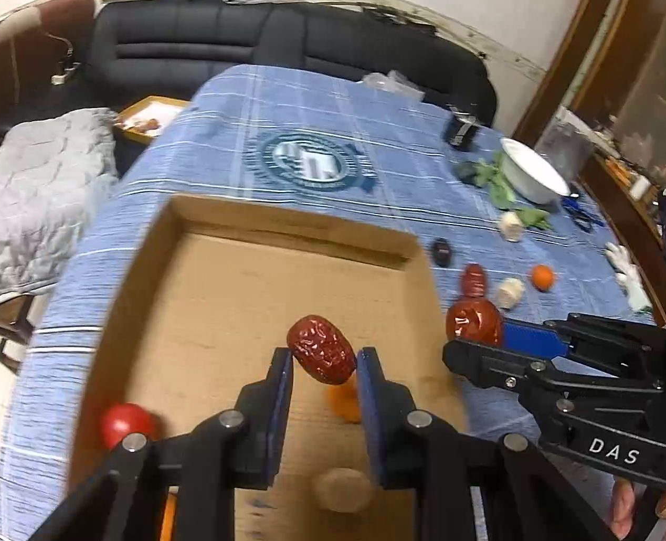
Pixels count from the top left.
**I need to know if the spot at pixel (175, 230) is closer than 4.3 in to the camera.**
no

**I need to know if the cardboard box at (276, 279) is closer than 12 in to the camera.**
yes

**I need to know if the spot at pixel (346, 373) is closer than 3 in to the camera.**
no

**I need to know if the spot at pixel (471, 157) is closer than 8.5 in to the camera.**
no

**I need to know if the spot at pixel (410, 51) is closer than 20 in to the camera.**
no

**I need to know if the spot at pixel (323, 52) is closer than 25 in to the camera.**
no

